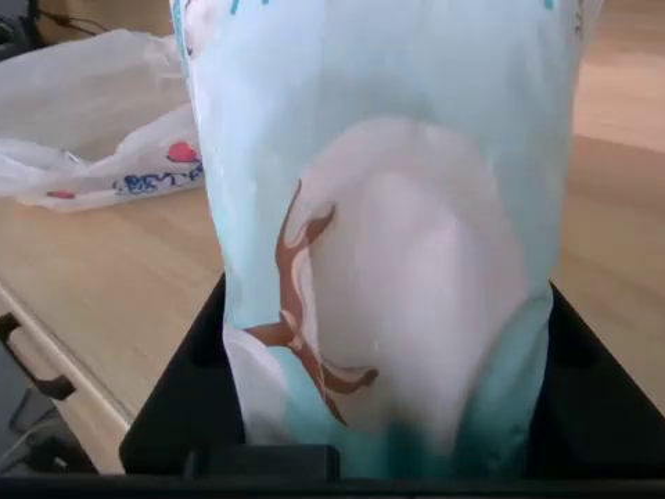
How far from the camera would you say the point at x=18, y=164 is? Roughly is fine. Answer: 363 millimeters.
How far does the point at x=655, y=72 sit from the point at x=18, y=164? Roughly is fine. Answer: 547 millimeters.
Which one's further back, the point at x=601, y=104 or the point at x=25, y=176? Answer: The point at x=601, y=104.
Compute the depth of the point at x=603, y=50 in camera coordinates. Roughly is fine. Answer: 417 millimeters.
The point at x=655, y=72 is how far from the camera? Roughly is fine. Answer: 399 millimeters.
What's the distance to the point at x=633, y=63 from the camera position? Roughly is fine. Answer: 406 millimeters.
